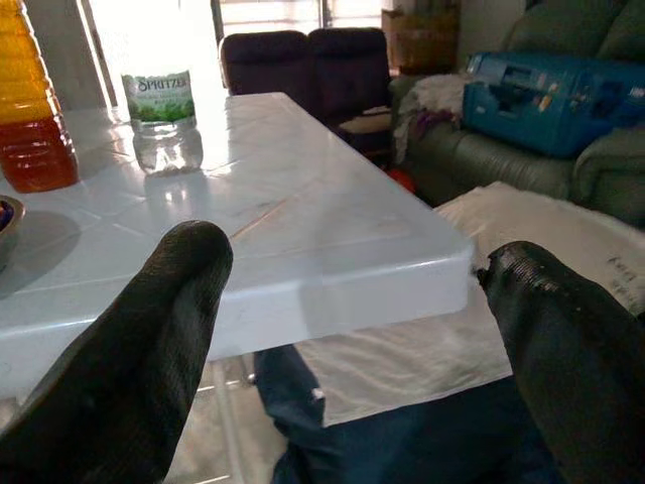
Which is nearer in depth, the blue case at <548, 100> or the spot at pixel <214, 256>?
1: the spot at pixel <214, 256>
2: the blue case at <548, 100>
1
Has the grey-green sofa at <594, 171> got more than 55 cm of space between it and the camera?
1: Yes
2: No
1
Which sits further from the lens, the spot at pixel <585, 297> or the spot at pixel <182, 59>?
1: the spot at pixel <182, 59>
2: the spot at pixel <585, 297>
1
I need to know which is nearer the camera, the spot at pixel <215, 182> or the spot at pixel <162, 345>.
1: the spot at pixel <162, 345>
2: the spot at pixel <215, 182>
1
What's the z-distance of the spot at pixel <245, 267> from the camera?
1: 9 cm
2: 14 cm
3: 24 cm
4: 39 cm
3
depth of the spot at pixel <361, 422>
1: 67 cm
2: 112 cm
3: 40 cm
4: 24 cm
1
